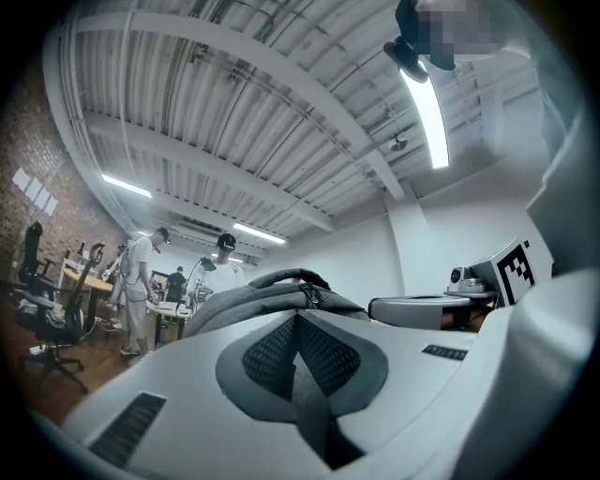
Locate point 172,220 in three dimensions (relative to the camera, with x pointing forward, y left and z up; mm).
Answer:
(3209, 3514, 445)

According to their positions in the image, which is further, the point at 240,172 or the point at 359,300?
the point at 359,300

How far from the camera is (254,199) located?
9.288ft

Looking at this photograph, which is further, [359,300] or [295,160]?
[359,300]

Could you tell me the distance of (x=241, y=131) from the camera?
60.74 inches

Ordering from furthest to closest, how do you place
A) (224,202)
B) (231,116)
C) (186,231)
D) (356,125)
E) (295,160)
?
(186,231)
(224,202)
(295,160)
(231,116)
(356,125)

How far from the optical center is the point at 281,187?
8.222 feet

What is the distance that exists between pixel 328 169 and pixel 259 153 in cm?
109.0

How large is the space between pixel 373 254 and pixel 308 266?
5.405 ft

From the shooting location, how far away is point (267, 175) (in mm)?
2271

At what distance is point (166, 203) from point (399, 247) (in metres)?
4.750

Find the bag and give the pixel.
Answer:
[246,295]

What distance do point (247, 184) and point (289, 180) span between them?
71.7 cm

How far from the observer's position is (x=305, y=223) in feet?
12.200

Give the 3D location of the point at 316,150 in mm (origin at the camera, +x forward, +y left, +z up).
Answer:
(1823, -266, 1222)

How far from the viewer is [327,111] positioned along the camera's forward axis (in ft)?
3.436

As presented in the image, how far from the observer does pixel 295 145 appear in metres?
1.761

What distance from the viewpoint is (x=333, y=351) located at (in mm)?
68
